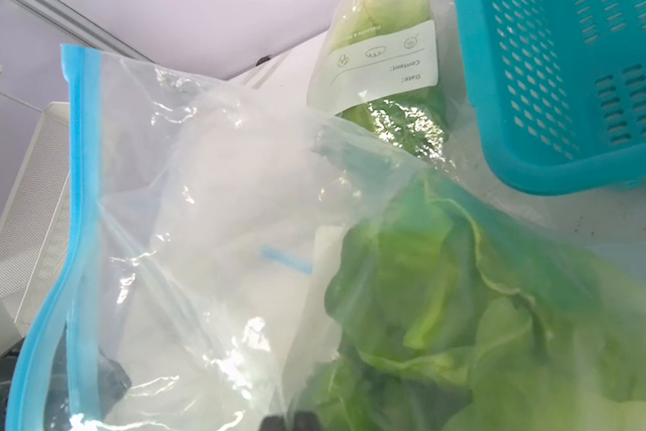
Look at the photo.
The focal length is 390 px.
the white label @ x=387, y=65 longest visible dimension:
9.0 cm
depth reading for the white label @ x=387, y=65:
29.1 cm
